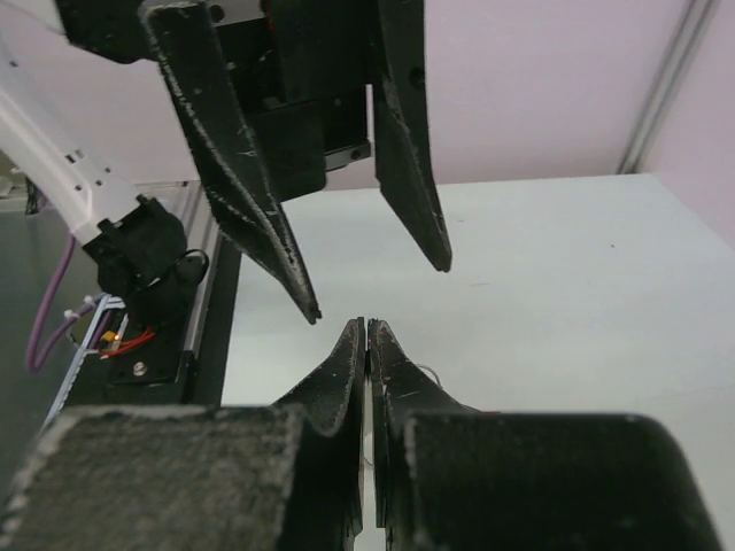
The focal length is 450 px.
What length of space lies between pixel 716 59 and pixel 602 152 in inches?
8.22

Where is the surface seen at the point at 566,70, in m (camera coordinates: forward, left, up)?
(0.712, -0.311, 0.332)

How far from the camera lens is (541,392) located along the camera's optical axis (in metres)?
0.47

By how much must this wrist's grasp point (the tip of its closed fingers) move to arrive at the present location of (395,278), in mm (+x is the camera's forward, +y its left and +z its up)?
(449, -32, 17)

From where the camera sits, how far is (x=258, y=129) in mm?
198

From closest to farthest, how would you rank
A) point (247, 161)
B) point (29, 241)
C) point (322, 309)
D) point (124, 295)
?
point (247, 161) → point (124, 295) → point (322, 309) → point (29, 241)

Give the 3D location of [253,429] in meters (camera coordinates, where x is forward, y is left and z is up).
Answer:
(0.034, 0.009, -0.012)

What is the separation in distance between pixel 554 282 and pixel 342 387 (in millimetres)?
565

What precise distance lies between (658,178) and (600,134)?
12.6 cm

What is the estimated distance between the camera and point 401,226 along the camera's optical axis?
68.2 cm

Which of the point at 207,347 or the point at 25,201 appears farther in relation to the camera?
the point at 25,201

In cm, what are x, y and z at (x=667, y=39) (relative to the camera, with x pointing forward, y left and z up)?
(69.5, -46.2, 37.3)

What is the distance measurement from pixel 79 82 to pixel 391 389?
2.532ft

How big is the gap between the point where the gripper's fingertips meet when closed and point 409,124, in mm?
90

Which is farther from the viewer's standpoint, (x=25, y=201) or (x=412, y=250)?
(x=25, y=201)

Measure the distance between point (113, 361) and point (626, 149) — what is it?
885mm

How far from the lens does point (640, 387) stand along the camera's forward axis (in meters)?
0.48

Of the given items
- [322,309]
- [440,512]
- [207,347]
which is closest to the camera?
[440,512]

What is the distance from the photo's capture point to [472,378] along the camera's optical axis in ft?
1.60

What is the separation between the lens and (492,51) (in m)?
0.68

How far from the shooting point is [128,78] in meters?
0.65

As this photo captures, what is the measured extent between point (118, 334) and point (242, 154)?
447 mm

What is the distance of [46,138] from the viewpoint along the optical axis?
39.6 cm

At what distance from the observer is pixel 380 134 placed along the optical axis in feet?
0.68

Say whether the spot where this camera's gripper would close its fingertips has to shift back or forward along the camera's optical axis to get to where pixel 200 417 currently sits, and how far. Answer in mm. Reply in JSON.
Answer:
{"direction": "back", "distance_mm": 115}

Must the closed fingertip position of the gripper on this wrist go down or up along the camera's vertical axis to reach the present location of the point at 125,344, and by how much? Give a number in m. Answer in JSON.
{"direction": "down", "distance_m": 0.058}

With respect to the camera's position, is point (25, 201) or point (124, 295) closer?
point (124, 295)
